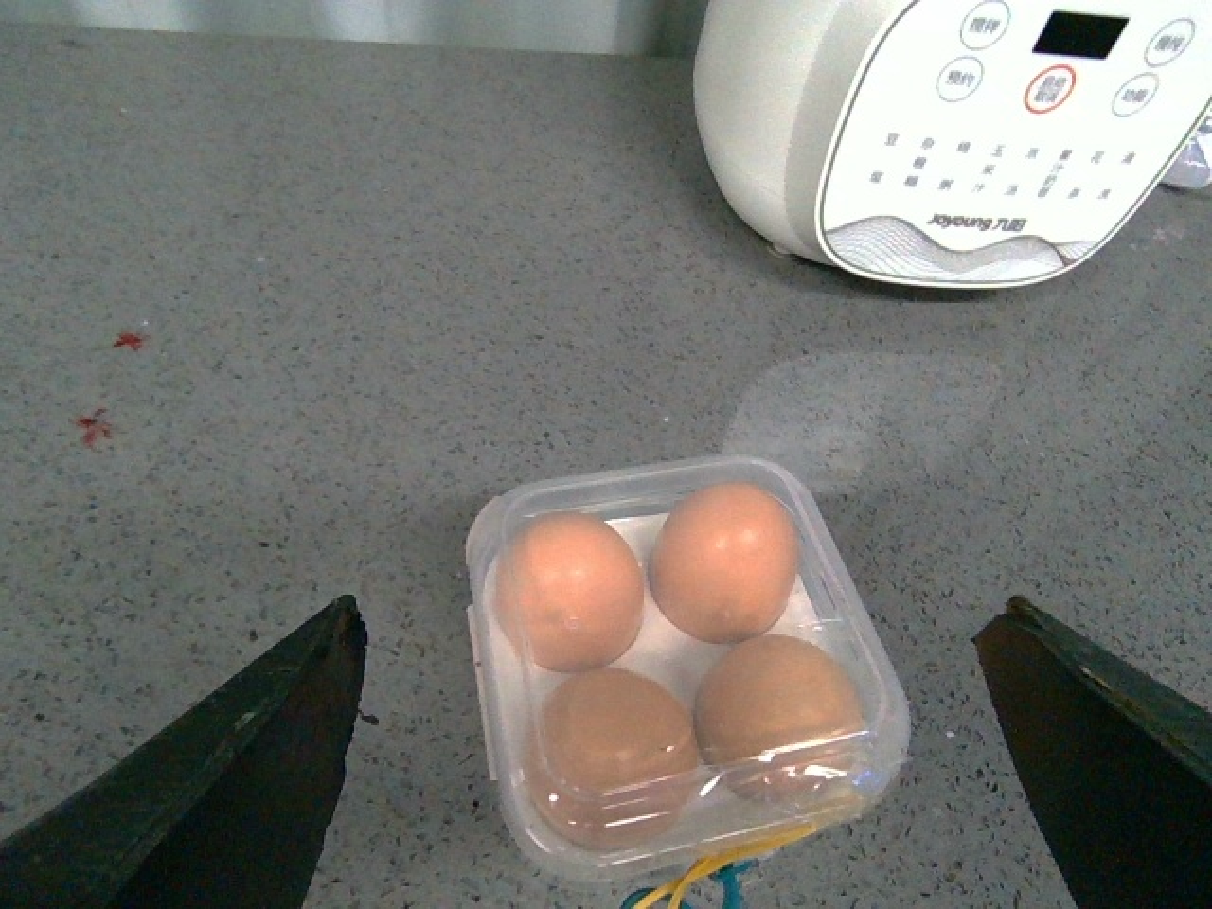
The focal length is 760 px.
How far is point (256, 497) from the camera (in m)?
0.267
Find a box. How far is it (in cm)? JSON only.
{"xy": [839, 771], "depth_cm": 17.2}
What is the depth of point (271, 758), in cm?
7.5
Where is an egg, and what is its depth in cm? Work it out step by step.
Position in the image: (726, 553)
Opposite edges: (699, 638), (750, 484)
Apparent span = sqrt((750 - 699)^2 + (638 - 484)^2) = 162 px
Physical span ≈ 4.5 cm
Distance = focal length * physical span / apparent span = 760 * 4.5 / 162 = 21.1 cm
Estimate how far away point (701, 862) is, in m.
0.178
